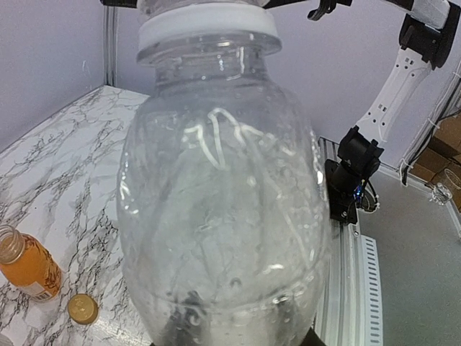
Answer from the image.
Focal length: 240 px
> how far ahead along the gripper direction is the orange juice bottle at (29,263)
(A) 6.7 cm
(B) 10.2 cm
(A) 6.7 cm
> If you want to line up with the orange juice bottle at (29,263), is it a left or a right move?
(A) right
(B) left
(B) left
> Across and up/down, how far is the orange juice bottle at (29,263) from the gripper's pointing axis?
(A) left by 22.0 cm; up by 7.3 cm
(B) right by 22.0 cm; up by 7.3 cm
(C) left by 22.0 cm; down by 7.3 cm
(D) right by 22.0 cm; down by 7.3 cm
(C) left by 22.0 cm; down by 7.3 cm
